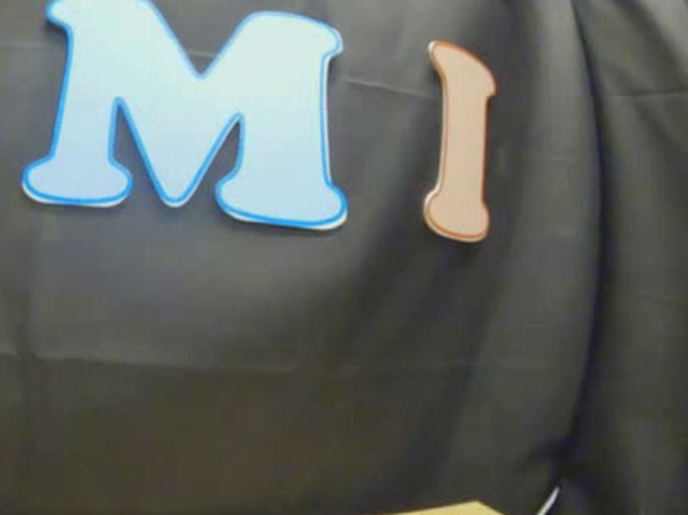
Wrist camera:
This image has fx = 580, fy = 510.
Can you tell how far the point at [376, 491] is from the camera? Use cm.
87.8 cm.
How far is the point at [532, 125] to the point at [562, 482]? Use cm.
82.6 cm.
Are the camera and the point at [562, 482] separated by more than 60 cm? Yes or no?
Yes.
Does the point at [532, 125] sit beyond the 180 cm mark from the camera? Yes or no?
No.
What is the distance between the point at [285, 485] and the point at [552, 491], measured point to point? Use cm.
68.3 cm.
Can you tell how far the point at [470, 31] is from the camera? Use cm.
103.8 cm.
